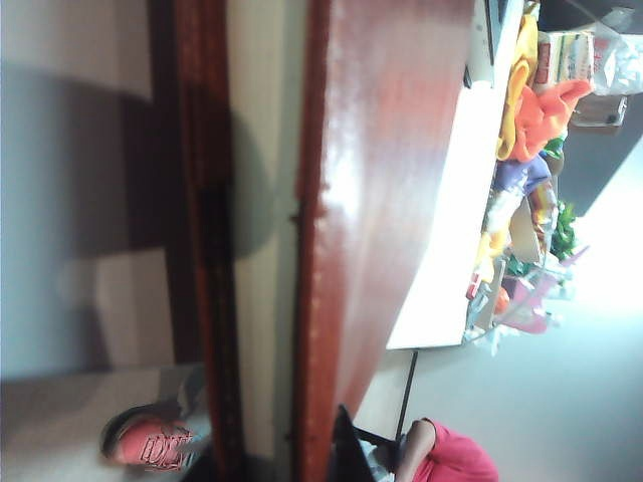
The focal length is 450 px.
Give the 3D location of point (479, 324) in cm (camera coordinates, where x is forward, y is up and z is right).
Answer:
(109.1, -19.7, 35.7)

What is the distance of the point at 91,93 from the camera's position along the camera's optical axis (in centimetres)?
6.8

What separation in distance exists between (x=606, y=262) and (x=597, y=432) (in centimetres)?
145.4

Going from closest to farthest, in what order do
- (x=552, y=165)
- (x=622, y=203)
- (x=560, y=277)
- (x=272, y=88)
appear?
(x=272, y=88) < (x=552, y=165) < (x=560, y=277) < (x=622, y=203)

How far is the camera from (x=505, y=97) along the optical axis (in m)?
0.817

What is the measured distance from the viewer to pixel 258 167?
6.6cm

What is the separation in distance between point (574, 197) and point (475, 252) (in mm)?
1231

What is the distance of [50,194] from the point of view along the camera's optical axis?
0.066 metres

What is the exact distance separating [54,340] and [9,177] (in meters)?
0.026

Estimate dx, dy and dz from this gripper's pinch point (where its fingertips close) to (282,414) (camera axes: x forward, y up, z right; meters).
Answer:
(-0.019, 0.009, 0.001)

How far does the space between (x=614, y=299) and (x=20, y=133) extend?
4.451 m

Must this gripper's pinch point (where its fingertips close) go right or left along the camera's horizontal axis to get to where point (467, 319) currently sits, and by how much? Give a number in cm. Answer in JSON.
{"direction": "right", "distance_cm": 31.8}

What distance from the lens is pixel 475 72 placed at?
0.348 metres

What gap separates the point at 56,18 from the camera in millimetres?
61

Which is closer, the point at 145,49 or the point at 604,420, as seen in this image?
the point at 145,49

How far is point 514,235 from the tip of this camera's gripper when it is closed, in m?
1.007

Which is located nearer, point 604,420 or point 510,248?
point 510,248

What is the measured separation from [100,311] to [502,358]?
13.964ft

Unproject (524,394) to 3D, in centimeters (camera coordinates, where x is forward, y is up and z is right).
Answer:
(391.0, -129.6, 166.1)

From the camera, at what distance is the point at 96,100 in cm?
6.9

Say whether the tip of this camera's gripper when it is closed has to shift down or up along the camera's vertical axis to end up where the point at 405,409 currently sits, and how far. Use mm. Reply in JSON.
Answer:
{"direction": "down", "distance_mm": 1480}

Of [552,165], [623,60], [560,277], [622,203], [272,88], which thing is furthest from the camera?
[622,203]

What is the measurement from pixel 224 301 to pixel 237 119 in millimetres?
28

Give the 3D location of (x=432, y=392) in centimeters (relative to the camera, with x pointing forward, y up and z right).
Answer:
(409.2, -134.2, 91.6)

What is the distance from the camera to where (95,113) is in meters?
0.069

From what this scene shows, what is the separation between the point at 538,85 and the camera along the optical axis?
857mm
